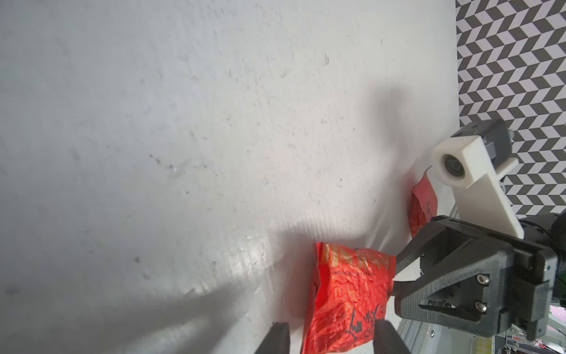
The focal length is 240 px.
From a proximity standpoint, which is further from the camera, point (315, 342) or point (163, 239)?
point (315, 342)

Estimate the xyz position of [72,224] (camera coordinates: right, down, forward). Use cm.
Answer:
(-5.5, 1.2, 7.2)

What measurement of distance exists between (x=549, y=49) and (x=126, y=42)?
0.71m

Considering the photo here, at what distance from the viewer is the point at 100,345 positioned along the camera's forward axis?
0.242 ft

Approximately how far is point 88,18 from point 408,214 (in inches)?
10.97

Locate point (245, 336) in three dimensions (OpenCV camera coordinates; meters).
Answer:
(-0.016, 0.067, 0.105)

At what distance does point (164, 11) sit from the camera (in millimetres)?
89

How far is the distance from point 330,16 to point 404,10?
0.534ft

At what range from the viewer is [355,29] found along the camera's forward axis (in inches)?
7.02

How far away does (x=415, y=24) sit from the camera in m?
0.28

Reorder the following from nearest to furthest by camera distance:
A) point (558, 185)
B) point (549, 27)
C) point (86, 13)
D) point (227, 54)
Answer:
point (86, 13), point (227, 54), point (549, 27), point (558, 185)

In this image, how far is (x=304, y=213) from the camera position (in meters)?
0.13

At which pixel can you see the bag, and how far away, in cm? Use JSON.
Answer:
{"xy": [350, 293], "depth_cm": 12.7}

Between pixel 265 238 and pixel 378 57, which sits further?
pixel 378 57

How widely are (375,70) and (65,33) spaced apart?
192 mm

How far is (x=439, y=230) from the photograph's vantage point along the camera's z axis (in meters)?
0.18

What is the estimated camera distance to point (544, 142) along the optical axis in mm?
449

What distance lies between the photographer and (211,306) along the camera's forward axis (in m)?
0.10
